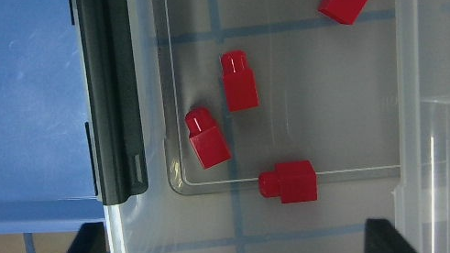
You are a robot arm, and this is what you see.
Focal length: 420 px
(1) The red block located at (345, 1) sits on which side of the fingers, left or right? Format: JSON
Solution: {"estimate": "right"}
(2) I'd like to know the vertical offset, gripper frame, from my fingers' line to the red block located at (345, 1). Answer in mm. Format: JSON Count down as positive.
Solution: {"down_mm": -101}
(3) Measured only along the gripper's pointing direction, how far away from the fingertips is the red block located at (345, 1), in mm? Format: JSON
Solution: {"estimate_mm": 257}
